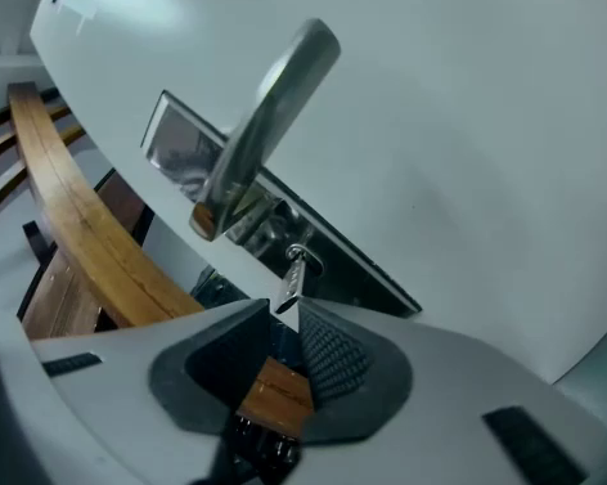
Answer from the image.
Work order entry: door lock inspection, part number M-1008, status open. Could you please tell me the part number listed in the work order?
The part number listed is M-1008.
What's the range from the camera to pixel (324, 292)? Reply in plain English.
The estimated depth of pixel (324, 292) from the camera is 19.2 cm.
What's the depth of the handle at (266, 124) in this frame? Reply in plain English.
The handle at (266, 124) lies at roughly 7.5 cm from the camera.
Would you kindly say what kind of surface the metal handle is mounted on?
A plain white door
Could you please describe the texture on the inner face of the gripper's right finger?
It has a raised, grid-like textured pattern.
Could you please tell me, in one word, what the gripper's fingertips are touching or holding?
Key
